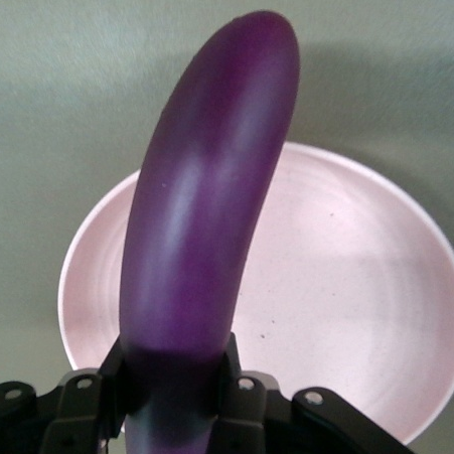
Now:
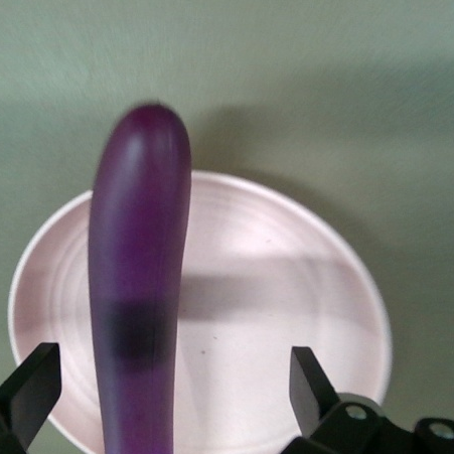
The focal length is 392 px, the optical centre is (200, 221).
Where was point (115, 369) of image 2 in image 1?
hidden
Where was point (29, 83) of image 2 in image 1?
[79, 45]
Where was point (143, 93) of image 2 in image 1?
hidden
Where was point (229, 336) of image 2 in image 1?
[289, 320]
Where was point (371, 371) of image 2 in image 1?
[449, 357]
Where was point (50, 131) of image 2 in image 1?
[101, 99]
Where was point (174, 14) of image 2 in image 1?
out of view
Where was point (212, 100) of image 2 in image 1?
hidden
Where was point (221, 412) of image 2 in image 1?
hidden
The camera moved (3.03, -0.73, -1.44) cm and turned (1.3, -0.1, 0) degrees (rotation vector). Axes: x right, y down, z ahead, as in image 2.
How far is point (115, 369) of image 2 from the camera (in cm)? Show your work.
In image 1: hidden, so can't triangulate
Estimated depth ≈ 16.6 cm
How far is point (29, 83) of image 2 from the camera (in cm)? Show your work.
In image 1: (79, 45)
Lens distortion: small
With the camera's turn undone = (79, 45) rotated by (-1.3, 0.1, 0) degrees = (81, 56)
Parallax in x = 81 - 29 = 52 px
Pixels from centre = 81 - 200 = -119 px
Depth = (focal length · move right - pixels from centre · move ahead) / parallax = (392 · 3.03 - (-119) · (-1.44)) / 52 = (1187.76 - 171.36) / 52 = 1016.4 / 52 = 19.5 cm
